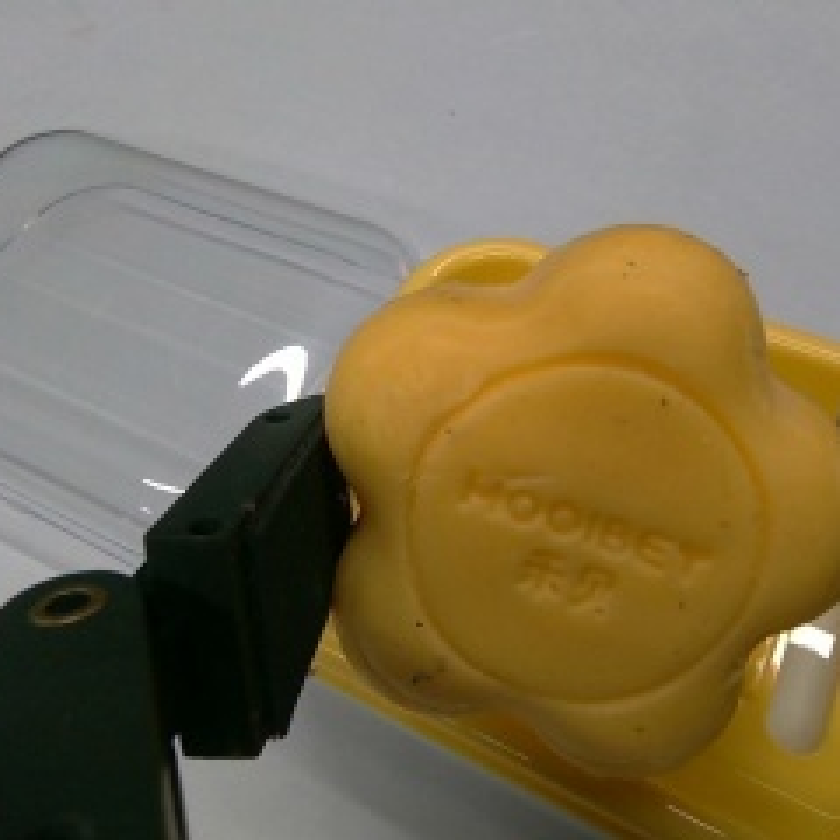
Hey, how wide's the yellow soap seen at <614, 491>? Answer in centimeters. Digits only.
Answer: 5.3
